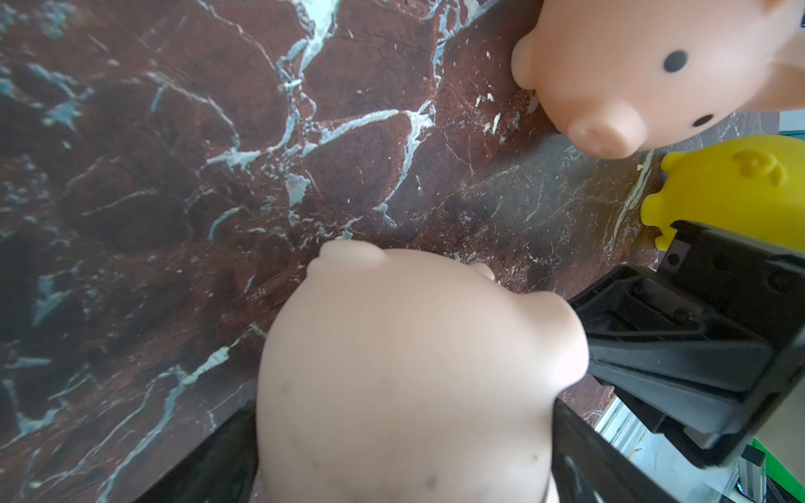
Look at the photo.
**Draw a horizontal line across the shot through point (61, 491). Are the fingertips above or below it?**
Above

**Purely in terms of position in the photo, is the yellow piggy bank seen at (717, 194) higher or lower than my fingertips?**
Higher

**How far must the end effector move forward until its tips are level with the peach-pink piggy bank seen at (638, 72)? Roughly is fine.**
7 cm

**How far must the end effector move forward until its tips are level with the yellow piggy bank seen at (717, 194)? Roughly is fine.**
16 cm

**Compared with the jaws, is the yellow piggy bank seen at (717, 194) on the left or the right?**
Right

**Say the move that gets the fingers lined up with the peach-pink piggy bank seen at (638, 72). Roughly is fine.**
10 cm to the right, 10 cm up

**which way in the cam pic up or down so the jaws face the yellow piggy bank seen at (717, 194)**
Up

